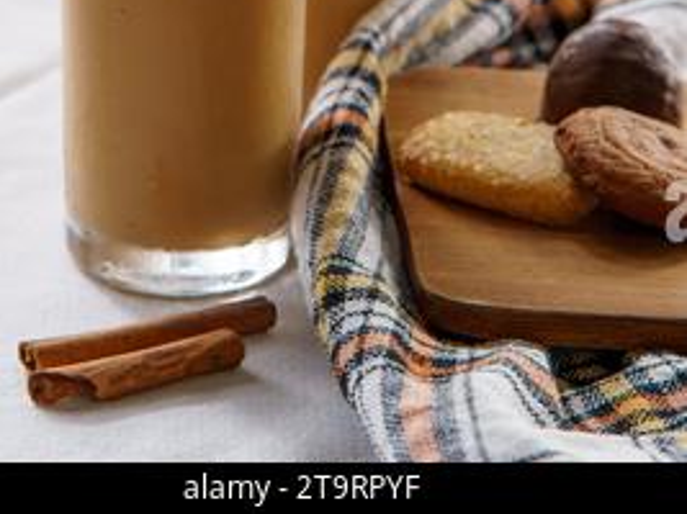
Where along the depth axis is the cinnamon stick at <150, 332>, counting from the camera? Approximately 60.9 centimeters
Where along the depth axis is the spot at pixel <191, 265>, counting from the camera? Approximately 63.6 centimeters
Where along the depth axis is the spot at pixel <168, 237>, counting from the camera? Approximately 63.4 centimeters
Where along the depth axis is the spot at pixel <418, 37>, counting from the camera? Approximately 72.0 centimeters
